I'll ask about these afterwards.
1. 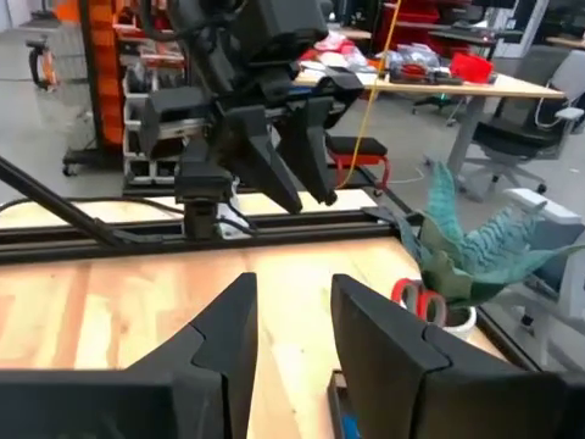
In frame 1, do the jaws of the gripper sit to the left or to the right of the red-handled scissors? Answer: left
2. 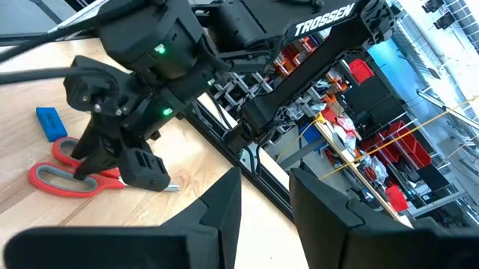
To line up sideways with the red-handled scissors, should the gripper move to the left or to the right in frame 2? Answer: left
